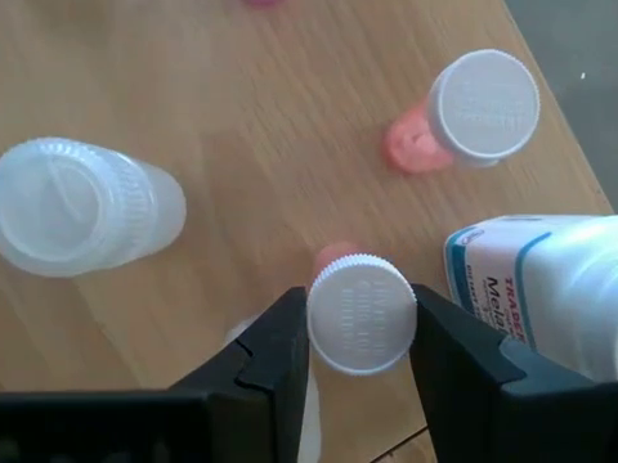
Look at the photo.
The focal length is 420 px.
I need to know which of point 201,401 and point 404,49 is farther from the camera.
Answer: Point 404,49 is further away.
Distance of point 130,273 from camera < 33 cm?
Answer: Yep
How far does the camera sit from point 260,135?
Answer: It's about 15.7 cm away.
